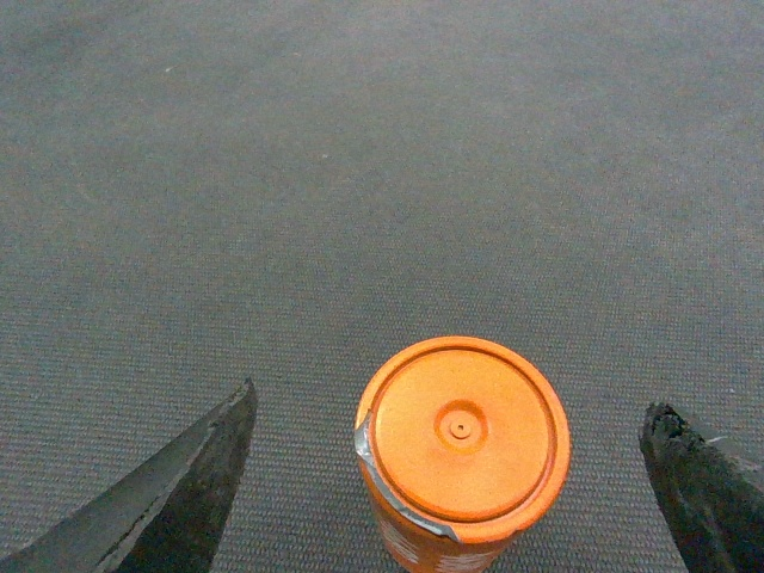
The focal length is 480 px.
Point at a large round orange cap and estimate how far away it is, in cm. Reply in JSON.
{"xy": [468, 424], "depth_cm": 10.2}
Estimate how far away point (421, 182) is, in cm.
29.2
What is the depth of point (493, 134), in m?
0.328
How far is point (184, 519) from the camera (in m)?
0.074
